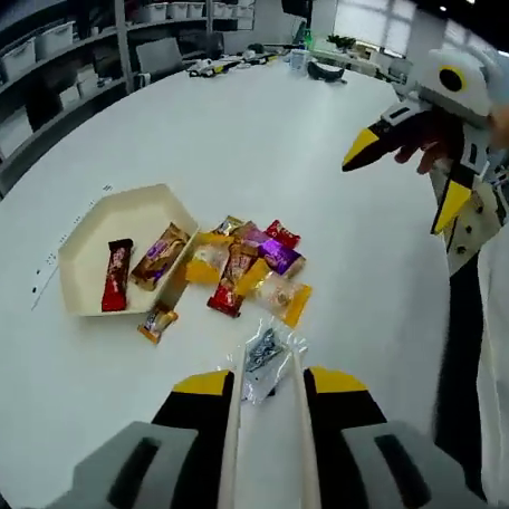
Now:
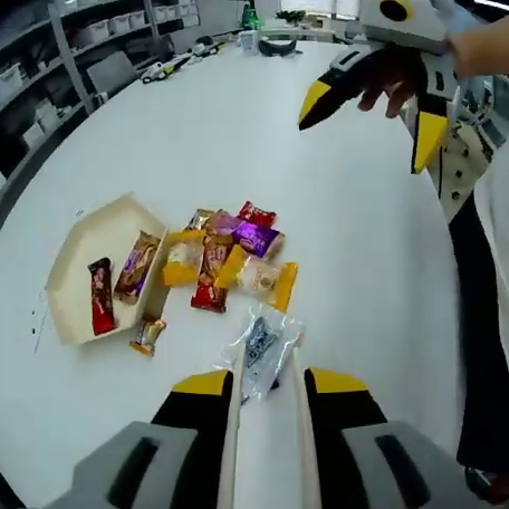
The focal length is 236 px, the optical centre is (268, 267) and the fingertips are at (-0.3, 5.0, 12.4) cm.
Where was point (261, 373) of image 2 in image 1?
[262, 379]
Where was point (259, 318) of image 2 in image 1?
[269, 329]
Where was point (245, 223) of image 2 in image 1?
[271, 240]
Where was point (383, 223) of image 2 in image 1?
[393, 267]
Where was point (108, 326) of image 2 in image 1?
[118, 305]
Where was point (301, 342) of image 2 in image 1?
[304, 356]
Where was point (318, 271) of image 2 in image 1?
[329, 298]
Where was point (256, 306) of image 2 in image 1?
[268, 317]
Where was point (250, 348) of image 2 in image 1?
[255, 355]
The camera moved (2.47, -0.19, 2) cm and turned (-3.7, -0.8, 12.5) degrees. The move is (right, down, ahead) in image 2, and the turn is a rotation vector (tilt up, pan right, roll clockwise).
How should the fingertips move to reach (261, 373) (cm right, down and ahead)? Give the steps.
Match in image 1: (262, 379)
Lens distortion: too large to triangulate
Depth by eye ≈ 19.0 cm
Right of the camera ≈ -0.5 cm
Down from the camera ≈ 9.2 cm
From the fingertips = (right, down, depth) - fingertips = (-0.5, 9.2, 19.0) - (-0.3, 5.0, 12.4) = (-0.2, 4.2, 6.6) cm
Between the fingers? no
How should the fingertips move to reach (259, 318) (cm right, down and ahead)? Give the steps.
Match in image 1: (269, 329)
Lens distortion: small
With the camera's turn undone = (269, 329) rotated by (3.7, 0.8, -12.5) degrees = (284, 311)
Shift in x = 284 - 259 = 25 px
Pixels from centre = 284 - 268 = 16 px
Depth = (focal length * move right - pixels from centre * move ahead) / shift = (236 * 2.47 - 16 * 2) / 25 = (582.92 - 32) / 25 = 550.92 / 25 = 22.0 cm
Right of the camera ≈ -0.8 cm
Down from the camera ≈ 4.9 cm
From the fingertips = (right, down, depth) - fingertips = (-0.8, 4.9, 22.0) - (-0.3, 5.0, 12.4) = (-0.5, -0.1, 9.6) cm
Between the fingers? no
